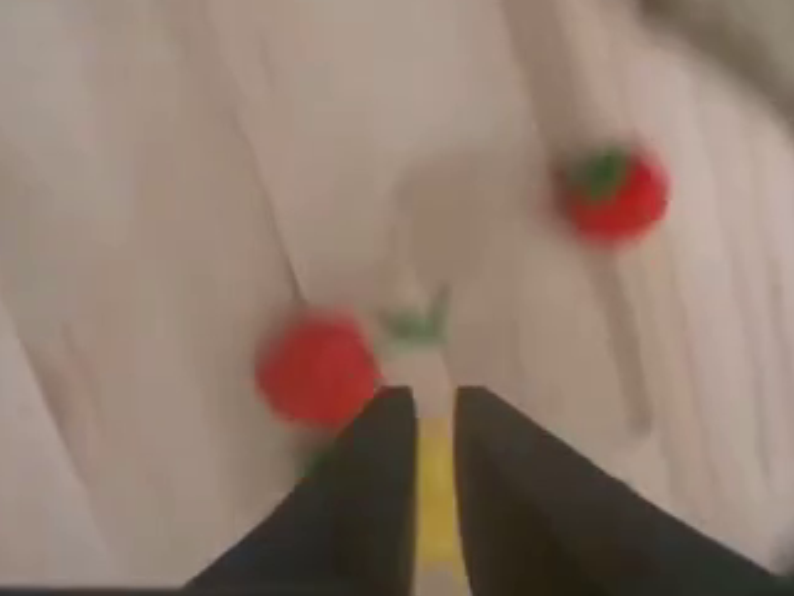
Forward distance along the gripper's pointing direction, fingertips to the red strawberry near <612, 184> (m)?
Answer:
around 0.205 m
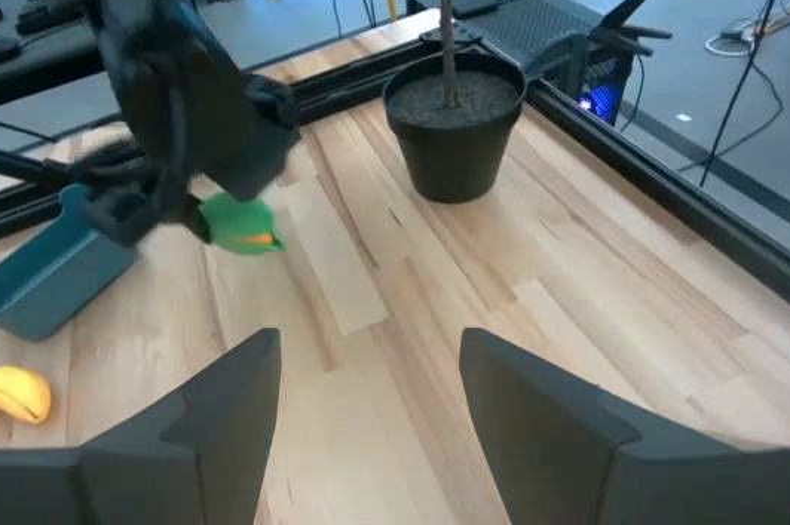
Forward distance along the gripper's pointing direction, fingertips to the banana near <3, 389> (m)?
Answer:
around 0.223 m
